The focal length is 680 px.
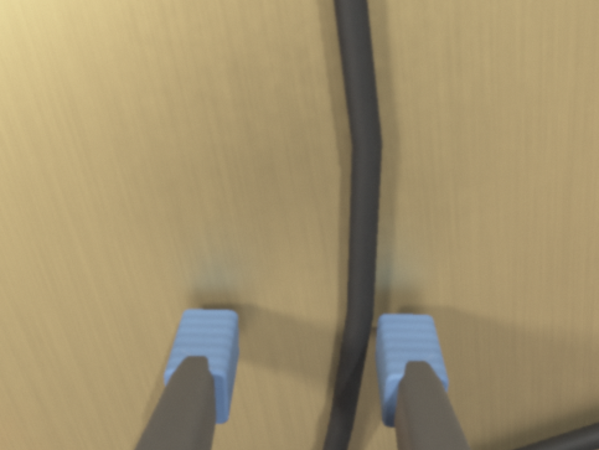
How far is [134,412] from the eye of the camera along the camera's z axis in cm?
13.7

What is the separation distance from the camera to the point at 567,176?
11.4 cm

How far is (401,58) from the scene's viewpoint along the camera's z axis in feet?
0.341

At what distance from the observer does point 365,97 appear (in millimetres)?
102

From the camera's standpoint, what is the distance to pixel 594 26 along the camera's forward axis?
0.335 feet

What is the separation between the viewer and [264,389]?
5.33 inches

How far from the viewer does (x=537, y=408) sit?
13.9cm

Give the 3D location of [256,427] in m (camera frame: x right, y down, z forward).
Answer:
(-0.009, 0.041, 0.140)

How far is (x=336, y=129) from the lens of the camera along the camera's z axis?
0.359ft

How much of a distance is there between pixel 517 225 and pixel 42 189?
0.082m

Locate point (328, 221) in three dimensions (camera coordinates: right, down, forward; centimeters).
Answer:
(0.5, -0.1, 11.7)

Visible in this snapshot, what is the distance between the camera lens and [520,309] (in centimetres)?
12.7

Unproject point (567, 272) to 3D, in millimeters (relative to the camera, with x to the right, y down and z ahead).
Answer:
(49, 9, 123)
